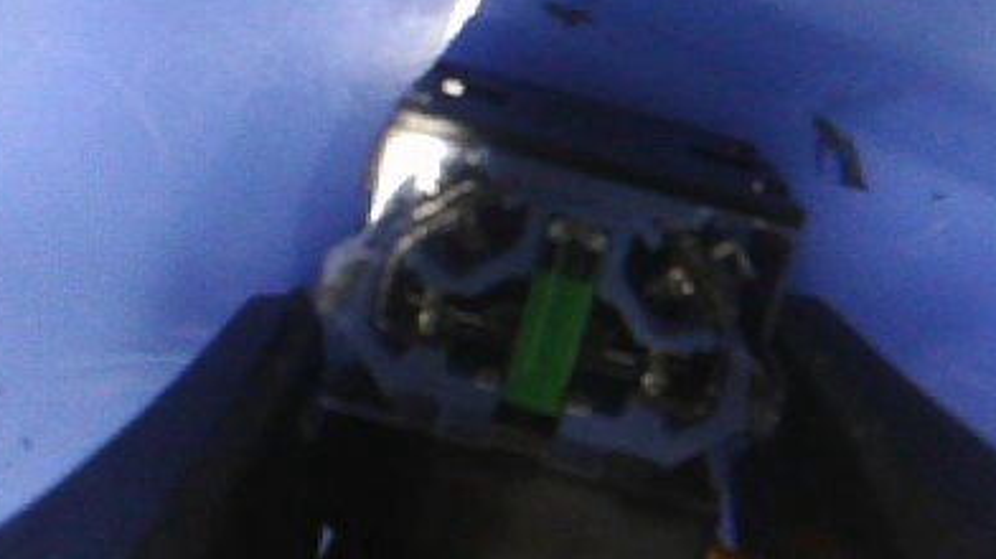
Please compute the straight-line distance between the blue tray located at (100, 52) and the button located at (557, 306). Report lengths in mm.
60
Measure the button located at (557, 306) for me, longest side. Report lengths in mm.
12
Checking: how far is the blue tray located at (100, 52) from my camera right now? Report lengths in mm.
131
